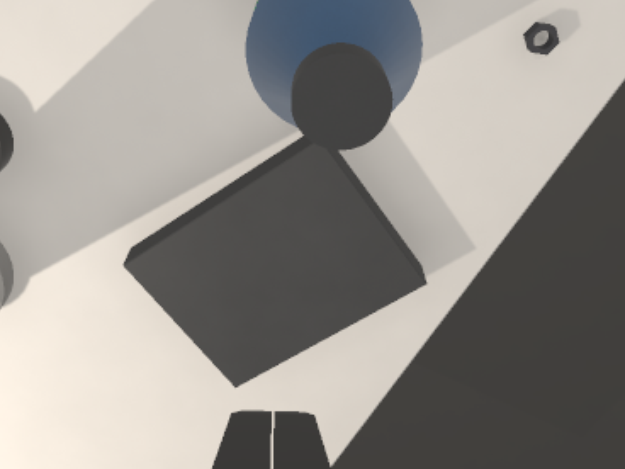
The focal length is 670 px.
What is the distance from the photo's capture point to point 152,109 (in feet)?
1.339

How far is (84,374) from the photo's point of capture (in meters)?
0.510

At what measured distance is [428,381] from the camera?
1685mm

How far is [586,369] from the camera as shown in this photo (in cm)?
166.9

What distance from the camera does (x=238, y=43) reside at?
38.9 centimetres

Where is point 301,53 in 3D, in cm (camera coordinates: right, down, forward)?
(-0.4, -5.9, 21.4)

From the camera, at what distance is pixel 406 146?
1.387 feet

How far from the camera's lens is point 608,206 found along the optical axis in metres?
1.457

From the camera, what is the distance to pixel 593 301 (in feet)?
5.166
